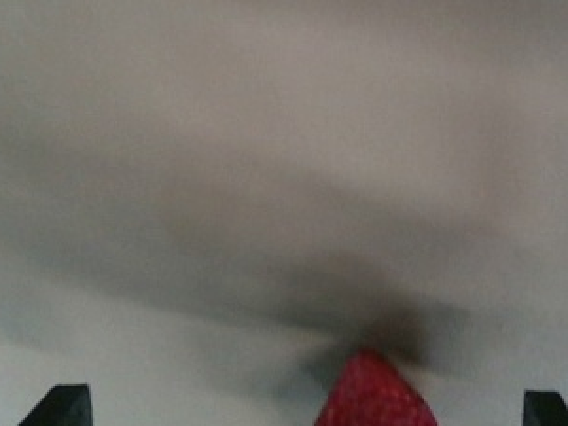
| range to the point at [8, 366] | 0.20 metres |
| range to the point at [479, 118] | 0.13 metres |
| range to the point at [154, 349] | 0.18 metres |
